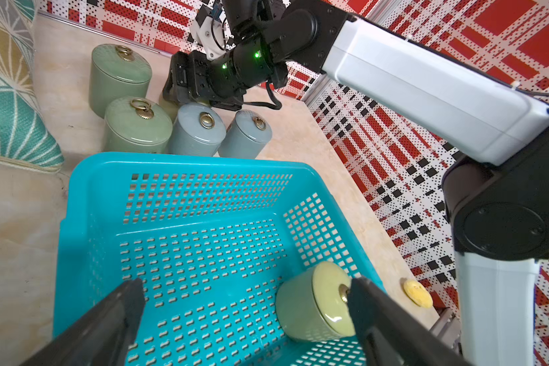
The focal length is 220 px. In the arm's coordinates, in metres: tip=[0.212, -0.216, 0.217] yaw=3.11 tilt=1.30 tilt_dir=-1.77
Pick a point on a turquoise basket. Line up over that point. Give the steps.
Turquoise basket: at (209, 227)
Where the gripper would land: (136, 355)
Error right in the image ~ 0.059 m
Error up in the image ~ 0.151 m
Image right, in the arm's axes = (cos(yaw), sin(yaw)) = (cos(3.11), sin(3.11)) = (-1.000, 0.032)
Image up, in the arm's axes = (-sin(yaw), cos(yaw)) = (-0.032, -1.000)
Move = error right * image right + error up * image up = 0.059 * (-1.000, 0.032) + 0.151 * (-0.032, -1.000) = (-0.064, -0.149) m
Goal = tip + move = (0.212, -0.216) + (-0.064, -0.149) = (0.148, -0.365) m
Length of the move = sqrt((-0.064)**2 + (-0.149)**2) = 0.162 m
Lined up already (within 0.02 m)? 0.162 >= 0.02, so no
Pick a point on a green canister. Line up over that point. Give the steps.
Green canister: at (120, 70)
Where the gripper would land: (136, 355)
Error right in the image ~ -0.135 m
Error up in the image ~ 0.284 m
Image right, in the arm's axes = (cos(yaw), sin(yaw)) = (cos(3.11), sin(3.11)) = (-1.000, 0.032)
Image up, in the arm's axes = (-sin(yaw), cos(yaw)) = (-0.032, -1.000)
Move = error right * image right + error up * image up = -0.135 * (-1.000, 0.032) + 0.284 * (-0.032, -1.000) = (0.126, -0.288) m
Goal = tip + move = (0.212, -0.216) + (0.126, -0.288) = (0.338, -0.504) m
Length of the move = sqrt(0.126**2 + (-0.288)**2) = 0.314 m
Lined up already (within 0.02 m)? 0.314 >= 0.02, so no
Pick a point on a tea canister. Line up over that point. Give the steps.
Tea canister: at (198, 134)
Where the gripper would land: (136, 355)
Error right in the image ~ -0.007 m, ignoring height (the point only appears right of the landing spot because of the viewpoint)
Error up in the image ~ 0.231 m
Image right, in the arm's axes = (cos(yaw), sin(yaw)) = (cos(3.11), sin(3.11)) = (-1.000, 0.032)
Image up, in the arm's axes = (-sin(yaw), cos(yaw)) = (-0.032, -1.000)
Move = error right * image right + error up * image up = -0.007 * (-1.000, 0.032) + 0.231 * (-0.032, -1.000) = (0.000, -0.231) m
Goal = tip + move = (0.212, -0.216) + (0.000, -0.231) = (0.212, -0.447) m
Length of the move = sqrt(0.000**2 + (-0.231)**2) = 0.231 m
Lined up already (within 0.02 m)? 0.231 >= 0.02, so no
